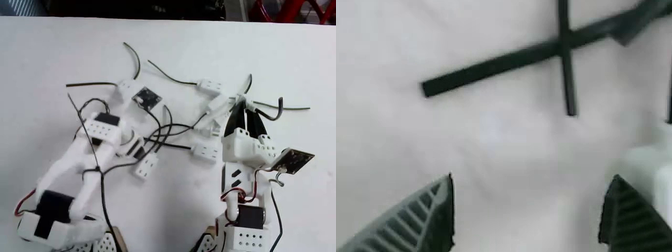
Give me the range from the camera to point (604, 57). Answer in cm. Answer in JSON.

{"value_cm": 12.2}

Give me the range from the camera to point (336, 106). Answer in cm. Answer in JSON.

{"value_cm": 12.5}

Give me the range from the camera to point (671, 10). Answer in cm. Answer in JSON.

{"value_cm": 11.8}

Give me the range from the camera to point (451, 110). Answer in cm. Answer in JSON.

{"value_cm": 12.6}

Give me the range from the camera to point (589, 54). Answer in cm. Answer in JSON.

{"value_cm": 12.1}

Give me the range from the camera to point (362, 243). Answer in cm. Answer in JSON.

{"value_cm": 9.9}

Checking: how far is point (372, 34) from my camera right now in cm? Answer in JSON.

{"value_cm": 11.8}

